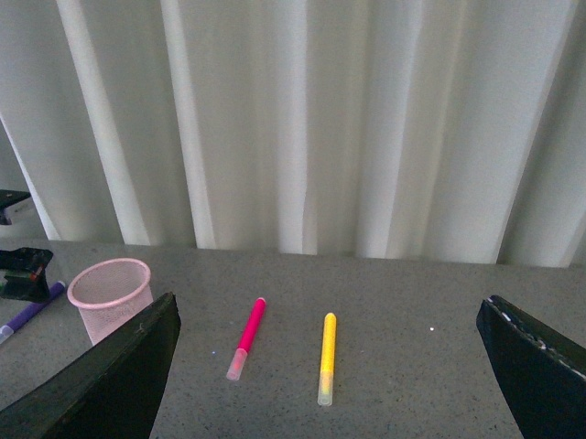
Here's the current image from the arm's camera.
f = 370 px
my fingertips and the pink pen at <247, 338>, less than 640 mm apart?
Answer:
Yes
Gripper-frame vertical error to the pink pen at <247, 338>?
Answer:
286 mm down
